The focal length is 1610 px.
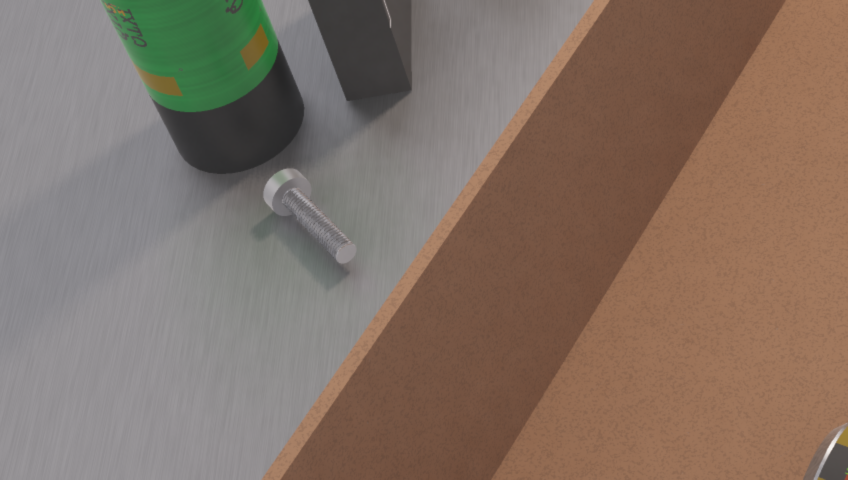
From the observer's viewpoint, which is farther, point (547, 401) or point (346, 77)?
point (346, 77)

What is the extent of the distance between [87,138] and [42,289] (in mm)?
86

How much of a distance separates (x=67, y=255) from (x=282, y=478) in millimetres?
274

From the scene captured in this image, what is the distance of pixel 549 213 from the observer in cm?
54.9

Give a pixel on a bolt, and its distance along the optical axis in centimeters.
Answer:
[298, 203], 66.2 centimeters

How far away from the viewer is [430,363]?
1.664 feet

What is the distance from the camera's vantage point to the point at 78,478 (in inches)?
24.32

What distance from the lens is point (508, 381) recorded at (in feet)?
1.84

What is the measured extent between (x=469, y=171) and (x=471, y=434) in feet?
0.51

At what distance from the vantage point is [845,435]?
19.44 inches

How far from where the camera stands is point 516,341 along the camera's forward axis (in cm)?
55.7

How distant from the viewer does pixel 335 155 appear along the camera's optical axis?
0.69m

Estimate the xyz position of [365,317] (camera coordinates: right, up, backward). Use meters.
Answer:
(-0.023, -0.031, -0.635)

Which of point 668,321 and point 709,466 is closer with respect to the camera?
point 709,466

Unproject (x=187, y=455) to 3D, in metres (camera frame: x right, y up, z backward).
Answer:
(-0.090, -0.082, -0.613)

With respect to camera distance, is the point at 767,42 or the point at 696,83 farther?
the point at 767,42

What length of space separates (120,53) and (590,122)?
0.30 metres

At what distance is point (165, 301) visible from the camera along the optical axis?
26.14 inches
